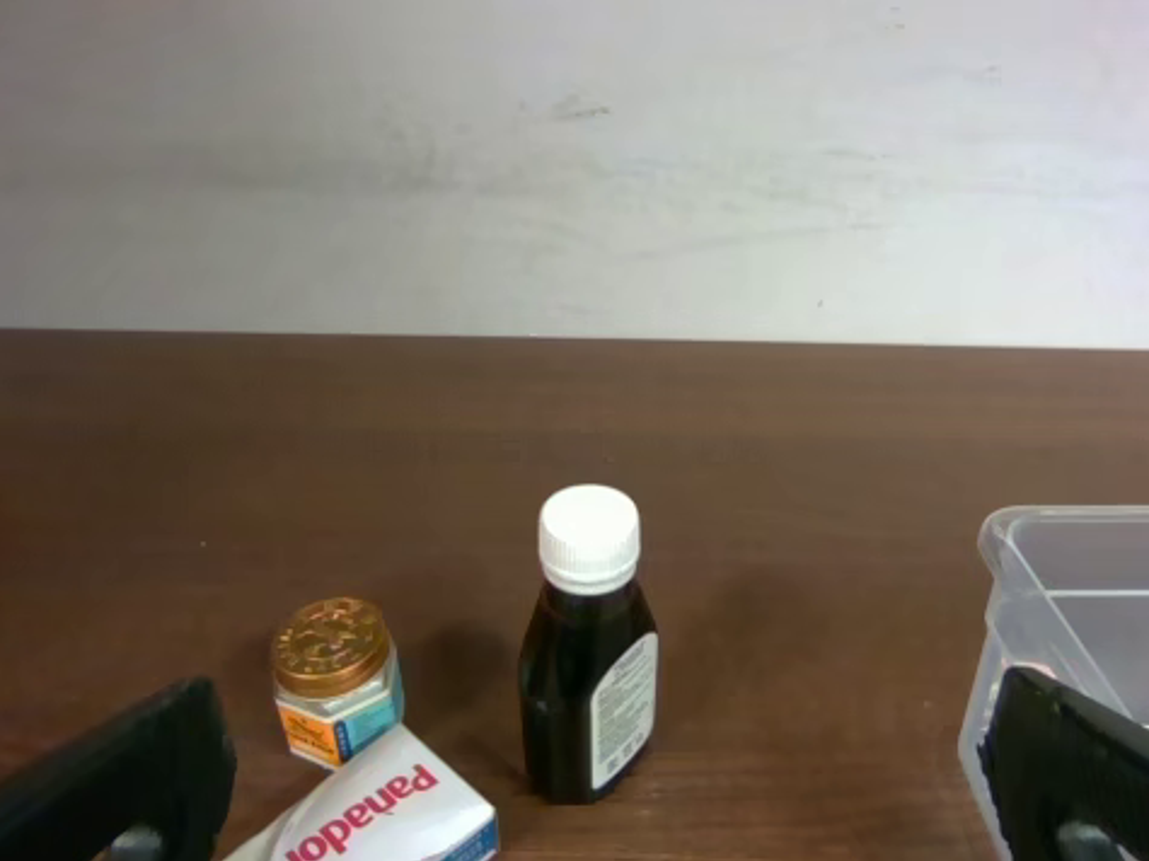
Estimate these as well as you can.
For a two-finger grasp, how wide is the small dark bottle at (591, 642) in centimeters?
4.3 centimetres
